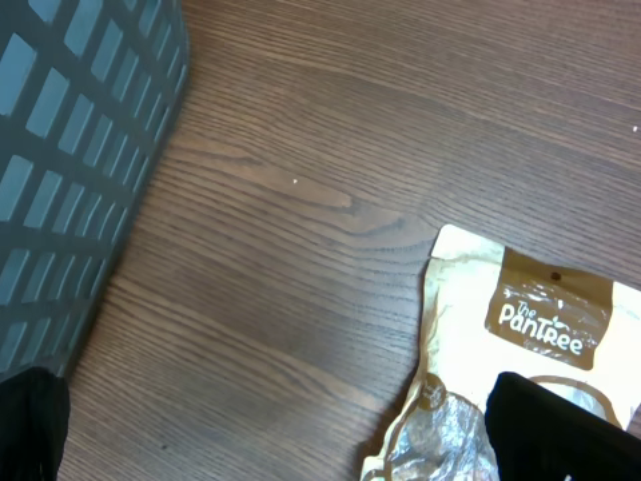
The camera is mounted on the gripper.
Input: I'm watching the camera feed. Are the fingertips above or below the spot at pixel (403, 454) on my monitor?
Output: above
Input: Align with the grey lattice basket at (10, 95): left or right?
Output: left
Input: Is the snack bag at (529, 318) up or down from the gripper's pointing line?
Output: down
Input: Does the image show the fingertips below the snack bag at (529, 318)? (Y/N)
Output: Y
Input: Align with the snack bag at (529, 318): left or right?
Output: right
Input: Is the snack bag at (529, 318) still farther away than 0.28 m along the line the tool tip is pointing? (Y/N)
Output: N
